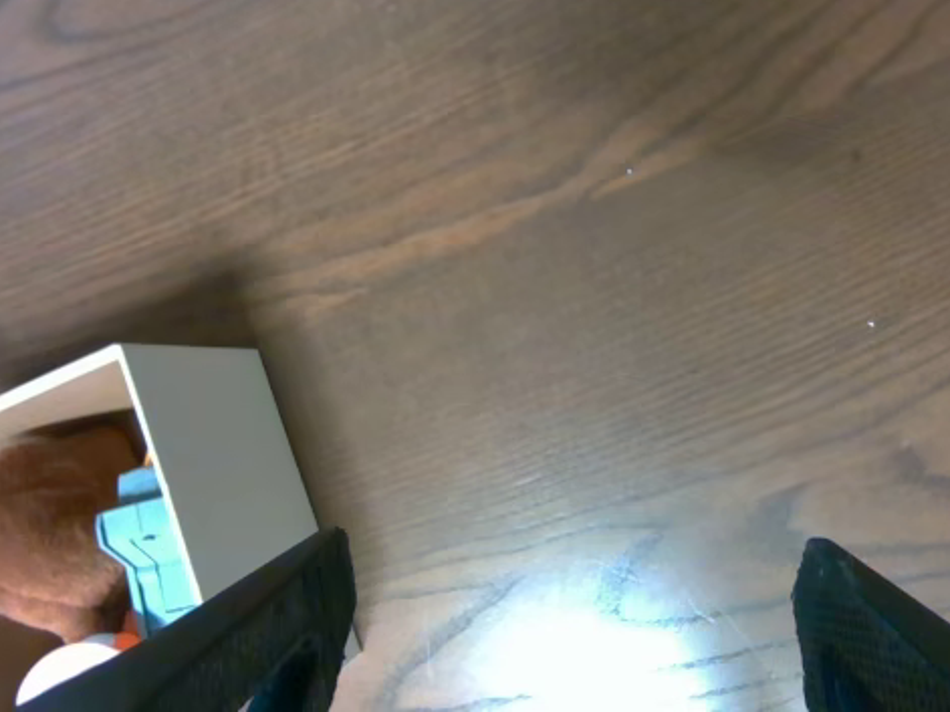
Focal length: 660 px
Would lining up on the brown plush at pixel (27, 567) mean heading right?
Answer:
no
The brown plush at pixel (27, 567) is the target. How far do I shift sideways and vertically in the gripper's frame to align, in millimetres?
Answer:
261 mm to the left and 154 mm down
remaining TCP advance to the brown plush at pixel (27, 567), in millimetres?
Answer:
164 mm
